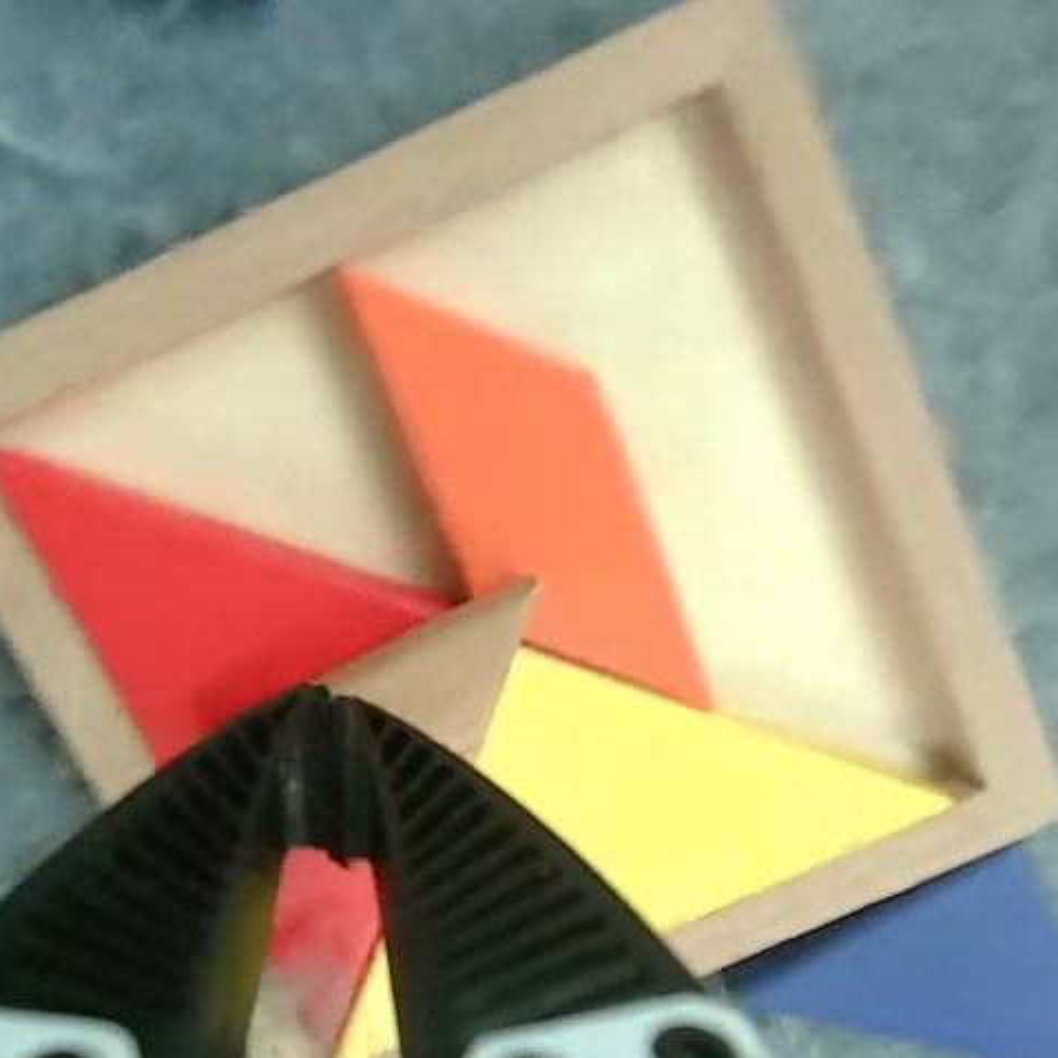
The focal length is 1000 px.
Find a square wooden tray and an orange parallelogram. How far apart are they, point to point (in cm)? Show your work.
Square wooden tray: at (326, 222), depth: about 11.7 cm
Orange parallelogram: at (523, 465), depth: about 12.6 cm
Difference in the image plane: about 3.7 cm
Depth difference = 12.6 - 11.7 = 0.9 cm
Total distance = sqrt(difference in the image plane^2 + depth difference^2) = sqrt(3.7^2 + 0.9^2) = 3.8 cm
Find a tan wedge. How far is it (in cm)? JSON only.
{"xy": [439, 651], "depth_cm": 12.4}
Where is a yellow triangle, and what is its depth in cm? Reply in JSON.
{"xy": [678, 800], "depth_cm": 13.3}
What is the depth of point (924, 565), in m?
0.13
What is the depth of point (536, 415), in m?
0.12
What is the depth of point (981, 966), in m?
0.14
